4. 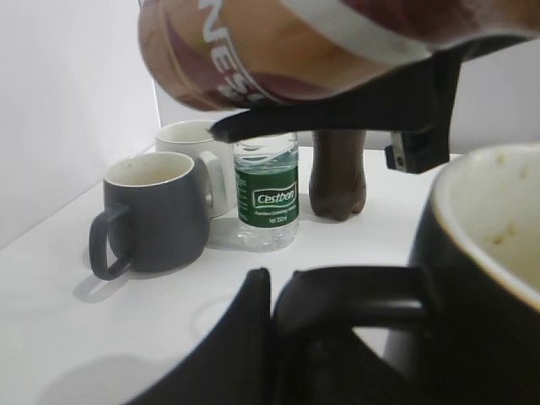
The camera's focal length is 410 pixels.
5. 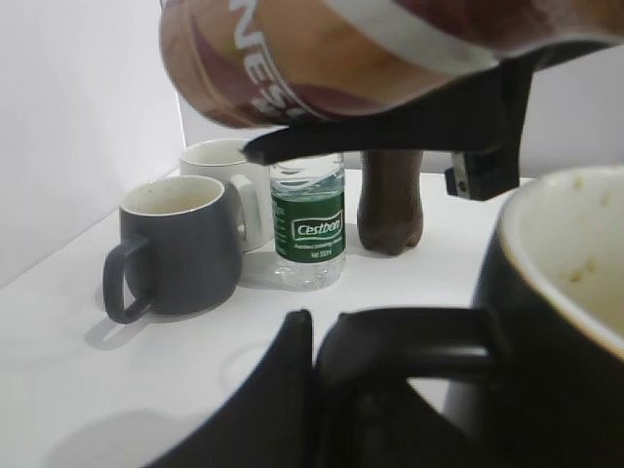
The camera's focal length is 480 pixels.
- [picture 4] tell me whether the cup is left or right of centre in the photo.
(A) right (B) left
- B
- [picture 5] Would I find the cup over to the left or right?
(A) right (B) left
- B
